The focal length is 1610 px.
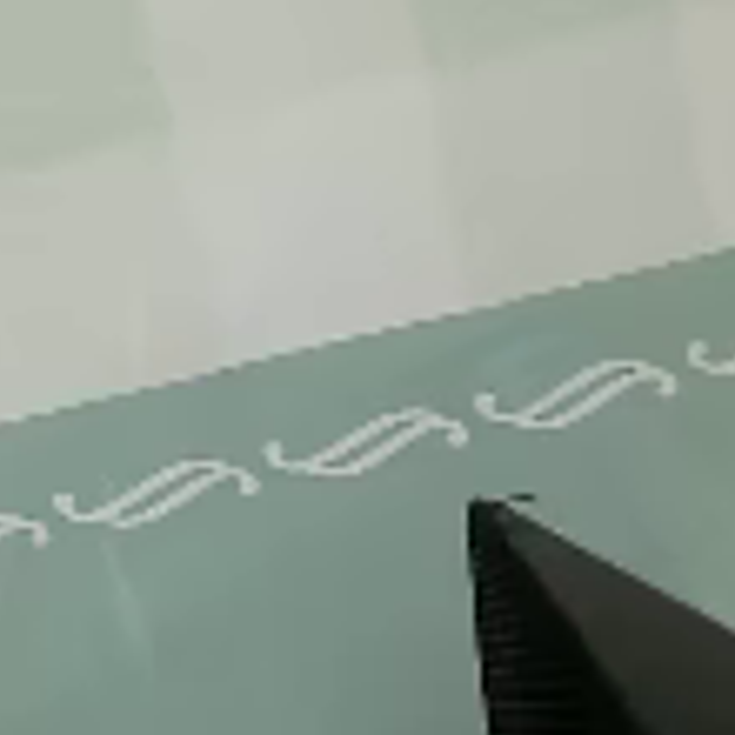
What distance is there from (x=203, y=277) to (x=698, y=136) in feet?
0.27

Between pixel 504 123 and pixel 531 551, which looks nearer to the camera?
pixel 531 551

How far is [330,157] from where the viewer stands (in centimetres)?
24.9

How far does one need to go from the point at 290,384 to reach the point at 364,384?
12 mm

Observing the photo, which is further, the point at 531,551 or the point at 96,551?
the point at 96,551

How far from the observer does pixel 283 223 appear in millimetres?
251

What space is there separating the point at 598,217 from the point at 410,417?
44 millimetres

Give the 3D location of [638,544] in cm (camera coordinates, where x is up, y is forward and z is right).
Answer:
(-3.0, 28.0, 4.6)

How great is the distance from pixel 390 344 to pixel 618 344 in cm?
3.7

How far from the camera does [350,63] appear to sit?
0.800 ft

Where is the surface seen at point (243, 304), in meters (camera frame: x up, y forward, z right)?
(0.010, 0.255, -0.020)

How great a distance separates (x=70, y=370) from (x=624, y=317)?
0.09 meters

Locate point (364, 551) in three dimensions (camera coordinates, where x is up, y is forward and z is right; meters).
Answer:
(-0.031, 0.273, -0.001)

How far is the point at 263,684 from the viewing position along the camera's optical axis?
0.915 ft

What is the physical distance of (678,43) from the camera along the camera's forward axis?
0.823 feet

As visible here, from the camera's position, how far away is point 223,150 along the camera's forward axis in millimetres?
246

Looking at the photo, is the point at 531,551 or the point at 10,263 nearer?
the point at 531,551

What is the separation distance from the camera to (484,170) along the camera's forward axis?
253mm

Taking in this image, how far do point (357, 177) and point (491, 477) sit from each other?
5.7cm

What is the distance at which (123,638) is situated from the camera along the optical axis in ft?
0.89

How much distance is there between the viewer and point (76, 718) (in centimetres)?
27.6
